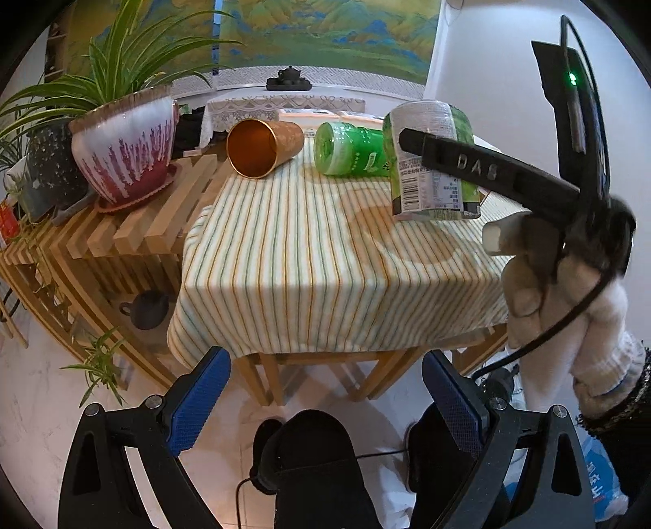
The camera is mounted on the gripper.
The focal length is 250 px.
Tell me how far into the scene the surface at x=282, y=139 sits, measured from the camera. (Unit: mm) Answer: 249
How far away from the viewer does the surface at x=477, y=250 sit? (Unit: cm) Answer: 22
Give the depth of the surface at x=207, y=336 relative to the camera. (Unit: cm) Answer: 20
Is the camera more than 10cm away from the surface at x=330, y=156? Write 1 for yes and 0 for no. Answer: 1
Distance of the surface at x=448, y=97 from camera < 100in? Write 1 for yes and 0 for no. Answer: 1
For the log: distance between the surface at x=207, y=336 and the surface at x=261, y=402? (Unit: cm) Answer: 65
